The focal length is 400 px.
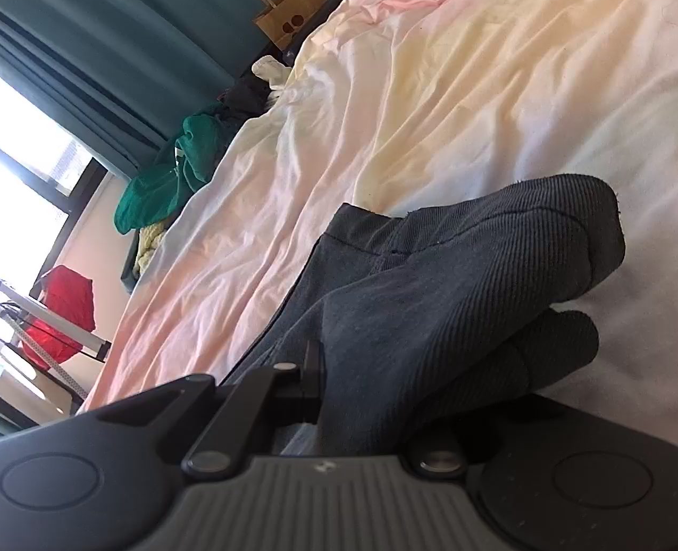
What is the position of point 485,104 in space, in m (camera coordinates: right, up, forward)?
(0.107, 0.122, 0.253)

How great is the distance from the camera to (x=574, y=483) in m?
0.048

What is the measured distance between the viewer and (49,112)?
114.2 cm

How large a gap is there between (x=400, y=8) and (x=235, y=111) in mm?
815

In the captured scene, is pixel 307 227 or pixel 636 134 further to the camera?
pixel 307 227

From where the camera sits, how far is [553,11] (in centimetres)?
22.7

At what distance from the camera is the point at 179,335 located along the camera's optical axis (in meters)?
0.416

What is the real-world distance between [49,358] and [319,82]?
1.134 m

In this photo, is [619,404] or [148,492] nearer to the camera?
[148,492]

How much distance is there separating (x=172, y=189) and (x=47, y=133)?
0.758 m

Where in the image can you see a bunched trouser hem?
[480, 286]

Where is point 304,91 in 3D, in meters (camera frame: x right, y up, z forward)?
(-0.049, 0.263, 0.525)

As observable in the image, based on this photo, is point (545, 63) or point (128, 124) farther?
point (128, 124)

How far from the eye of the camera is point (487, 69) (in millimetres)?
268

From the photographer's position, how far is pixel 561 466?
0.052 meters

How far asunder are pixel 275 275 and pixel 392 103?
0.629 feet

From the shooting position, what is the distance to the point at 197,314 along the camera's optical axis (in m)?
0.419

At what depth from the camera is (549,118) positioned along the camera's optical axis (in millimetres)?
198
